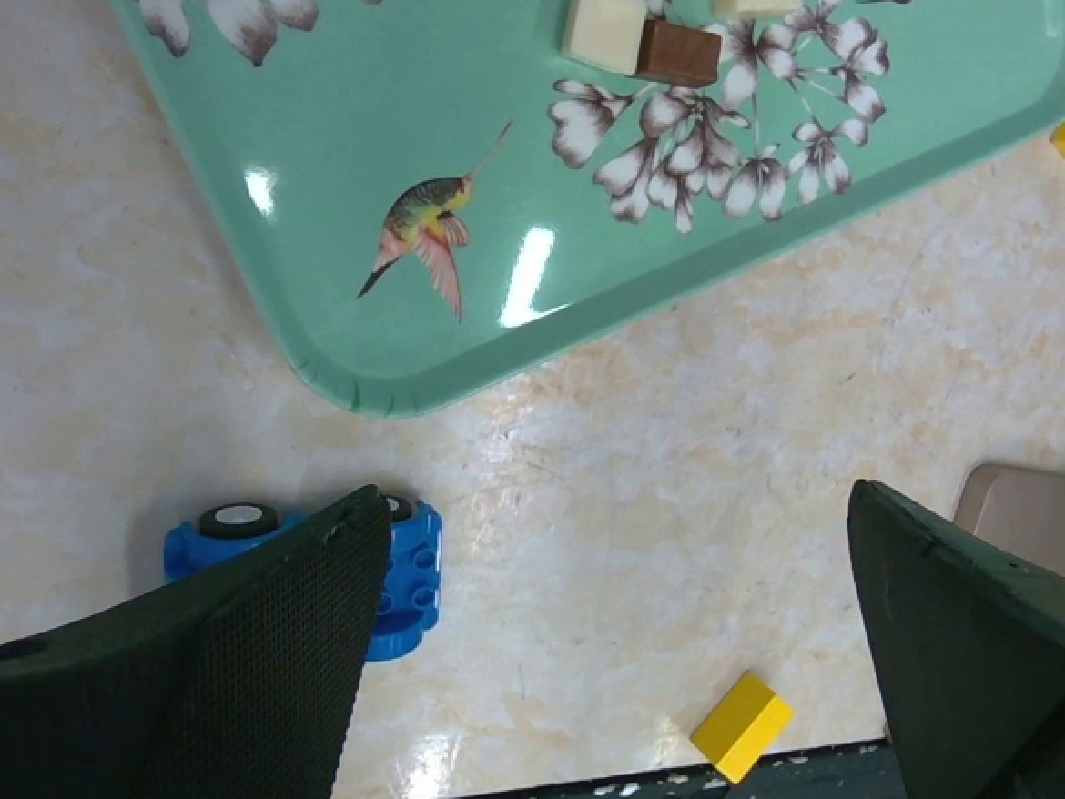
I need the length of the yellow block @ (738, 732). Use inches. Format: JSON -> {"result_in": 1.9}
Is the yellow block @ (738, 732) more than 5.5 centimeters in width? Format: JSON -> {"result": false}
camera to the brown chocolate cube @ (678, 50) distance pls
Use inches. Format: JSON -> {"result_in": 11.8}
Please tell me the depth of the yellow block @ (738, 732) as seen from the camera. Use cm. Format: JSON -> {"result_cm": 41.9}
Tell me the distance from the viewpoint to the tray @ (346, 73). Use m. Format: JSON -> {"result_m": 0.261}
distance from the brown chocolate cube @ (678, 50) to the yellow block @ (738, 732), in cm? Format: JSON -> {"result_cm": 33.6}
